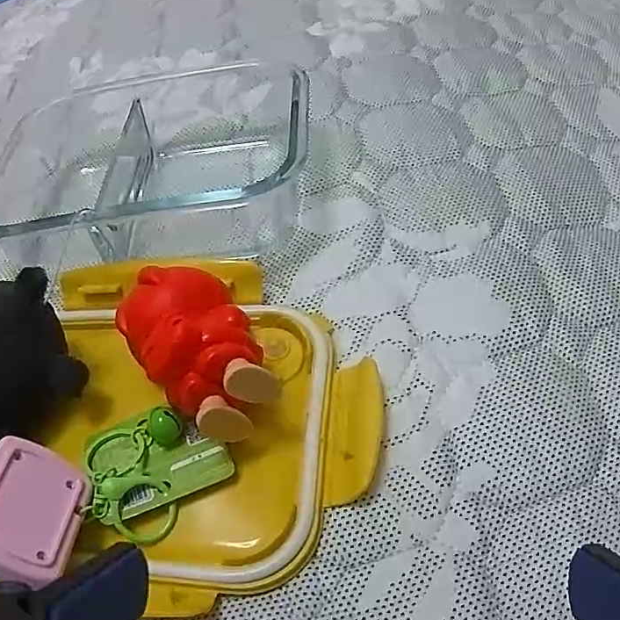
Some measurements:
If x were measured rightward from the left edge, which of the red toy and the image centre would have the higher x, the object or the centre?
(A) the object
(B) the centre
B
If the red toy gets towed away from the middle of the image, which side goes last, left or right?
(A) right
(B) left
A
